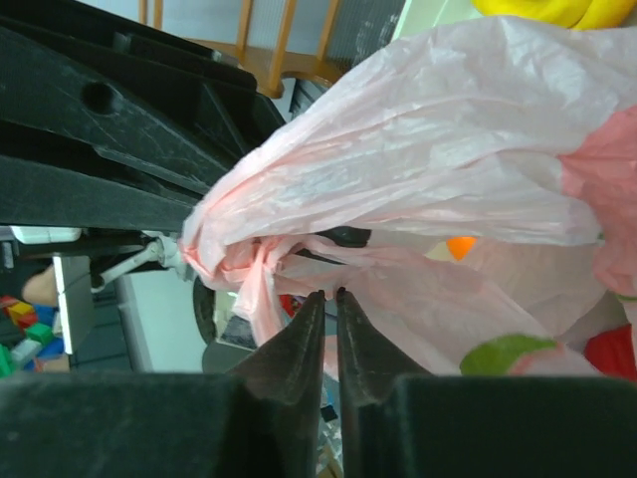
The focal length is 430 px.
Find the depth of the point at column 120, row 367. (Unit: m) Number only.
2.309
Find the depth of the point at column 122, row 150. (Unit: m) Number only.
0.119
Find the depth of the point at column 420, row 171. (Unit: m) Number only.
0.105
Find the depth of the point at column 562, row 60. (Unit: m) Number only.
0.102
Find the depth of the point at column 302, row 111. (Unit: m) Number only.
0.809
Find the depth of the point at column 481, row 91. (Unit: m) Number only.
0.101
